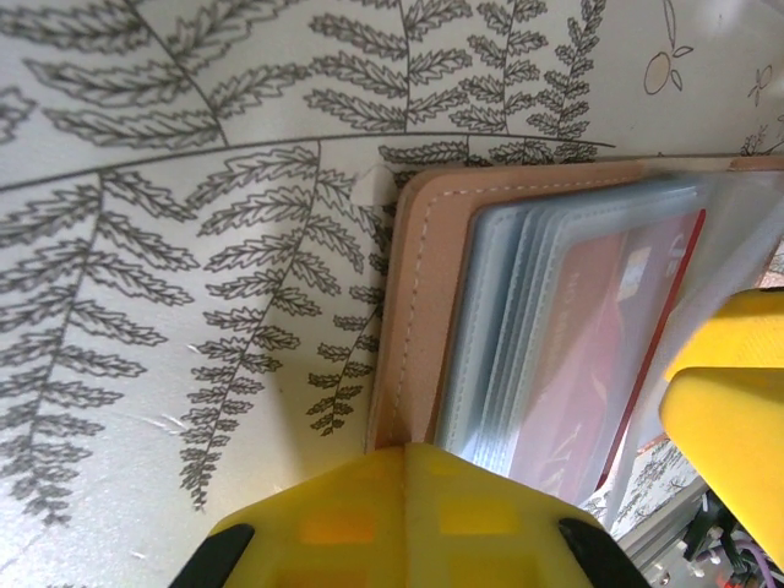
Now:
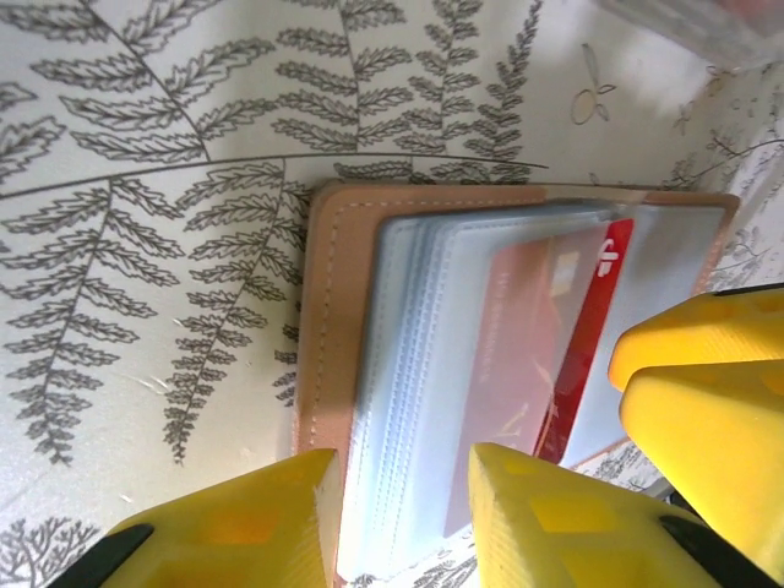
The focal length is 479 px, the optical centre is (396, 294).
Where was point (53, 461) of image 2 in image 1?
[47, 522]
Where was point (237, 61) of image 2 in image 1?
[259, 13]
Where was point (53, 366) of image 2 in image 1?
[39, 412]
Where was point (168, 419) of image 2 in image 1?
[185, 462]
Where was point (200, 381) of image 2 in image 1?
[222, 416]
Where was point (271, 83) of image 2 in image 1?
[303, 43]
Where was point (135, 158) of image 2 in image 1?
[132, 144]
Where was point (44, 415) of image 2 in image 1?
[32, 471]
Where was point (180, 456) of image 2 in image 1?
[201, 502]
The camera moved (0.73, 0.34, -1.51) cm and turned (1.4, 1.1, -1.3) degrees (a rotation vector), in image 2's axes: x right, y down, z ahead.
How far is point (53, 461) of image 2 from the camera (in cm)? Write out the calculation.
Match in image 1: (47, 522)
Lens distortion: small
Corrected for the turn = (47, 522) rotated by (-1.4, -1.1, 1.3) degrees = (23, 532)
Disparity in y = 532 − 461 = 71 px
Pixels from centre = 532 − 294 = 238 px
Depth = (focal length × move down − pixels from centre × move ahead) ÷ disparity = (479 × 0.34 − 238 × (-1.51)) ÷ 71 = (162.86 − (-359.38)) ÷ 71 = 522.24 ÷ 71 = 7.4 cm
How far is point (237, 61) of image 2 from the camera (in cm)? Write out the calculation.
Match in image 1: (259, 13)
Lens distortion: small
Corrected for the turn = (259, 13) rotated by (-1.4, -1.1, 1.3) degrees = (257, 24)
Disparity in y = 24 − 61 = -37 px
Pixels from centre = 24 − 294 = -270 px
Depth = (focal length × move down − pixels from centre × move ahead) ÷ disparity = (479 × 0.34 − (-270) × (-1.51)) ÷ (-37) = (162.86 − 407.7) ÷ (-37) = -244.84 ÷ (-37) = 6.6 cm
